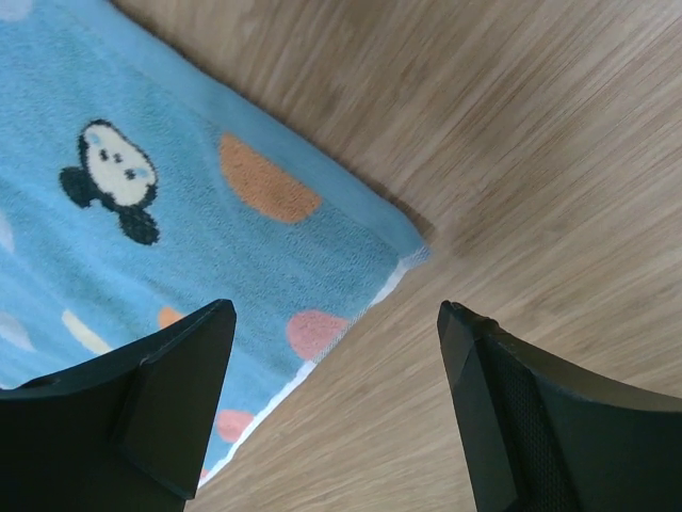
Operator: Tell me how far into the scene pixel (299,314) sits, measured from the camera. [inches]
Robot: 8.0 inches.
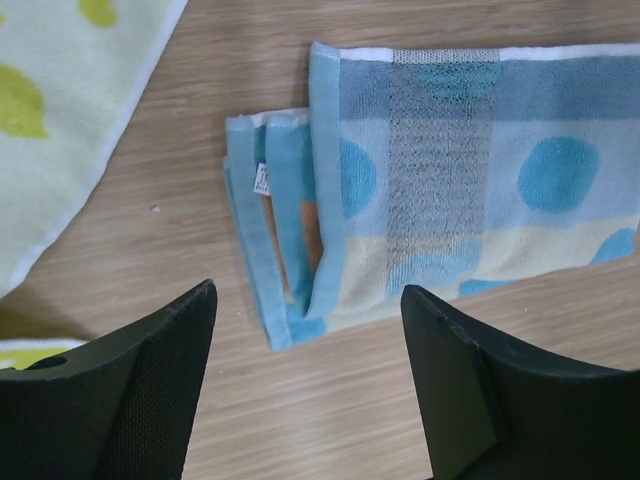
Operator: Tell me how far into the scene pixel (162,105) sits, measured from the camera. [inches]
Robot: 7.4 inches.
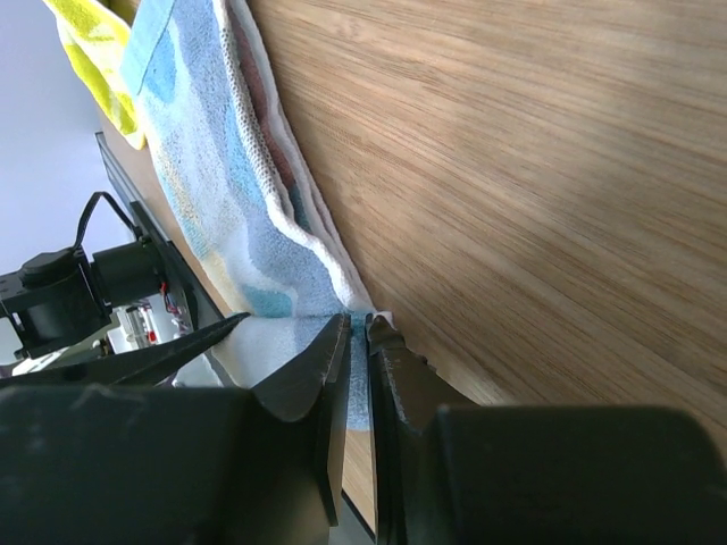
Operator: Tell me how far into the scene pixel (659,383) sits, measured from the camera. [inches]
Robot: 3.2 inches.
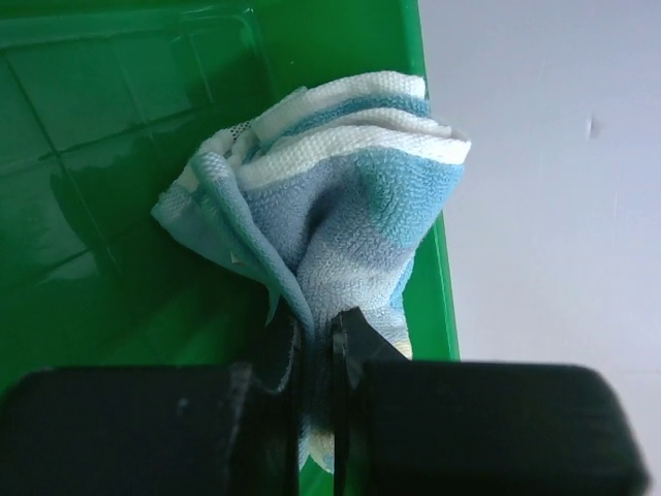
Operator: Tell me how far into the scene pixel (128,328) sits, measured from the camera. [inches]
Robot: 4.9 inches.
